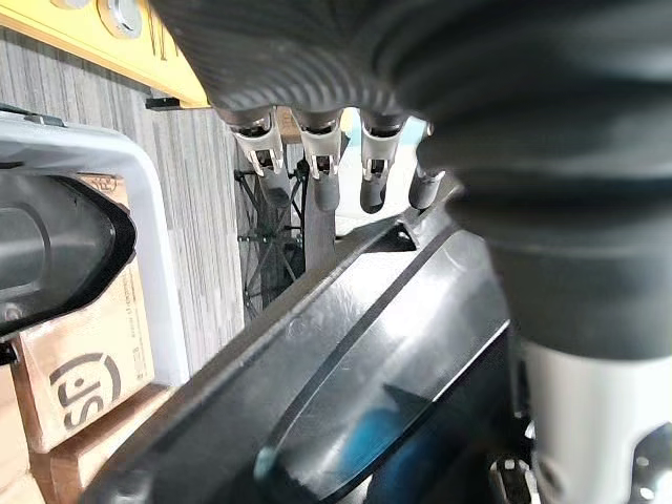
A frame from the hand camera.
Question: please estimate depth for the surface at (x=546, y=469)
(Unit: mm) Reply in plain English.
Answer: The surface at (x=546, y=469) is at a depth of 64 millimeters.

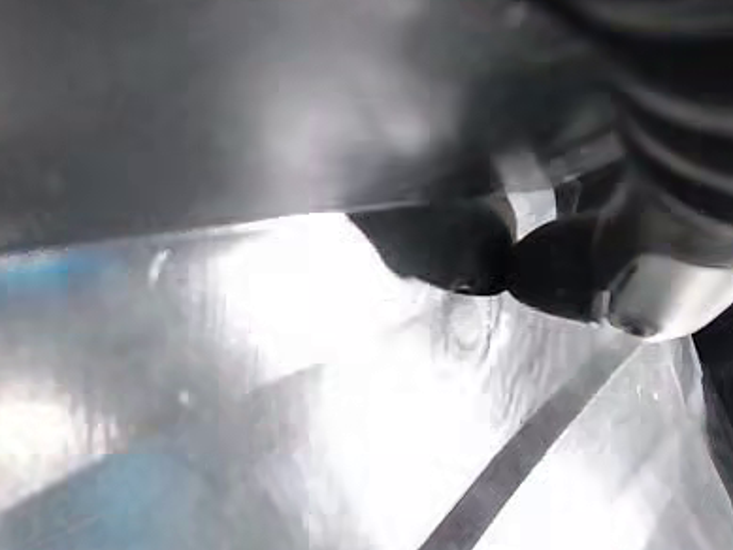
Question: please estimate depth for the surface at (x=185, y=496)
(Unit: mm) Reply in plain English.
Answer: The surface at (x=185, y=496) is at a depth of 78 millimeters.

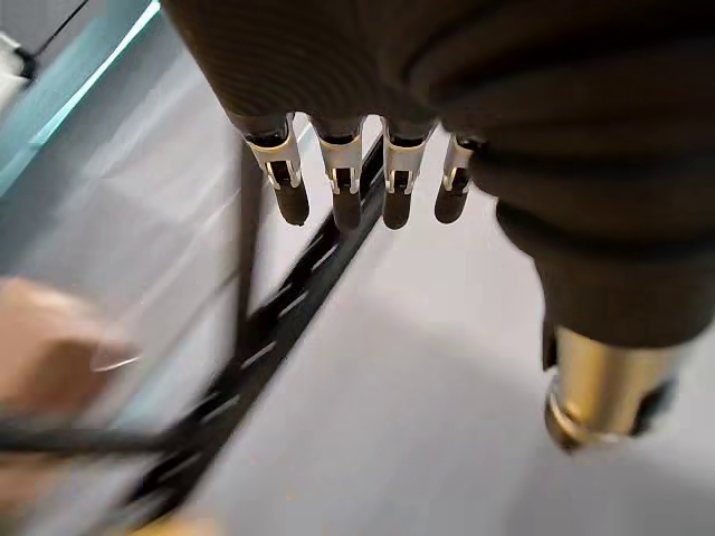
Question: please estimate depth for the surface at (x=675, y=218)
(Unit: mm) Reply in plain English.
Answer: The surface at (x=675, y=218) is at a depth of 79 millimeters.

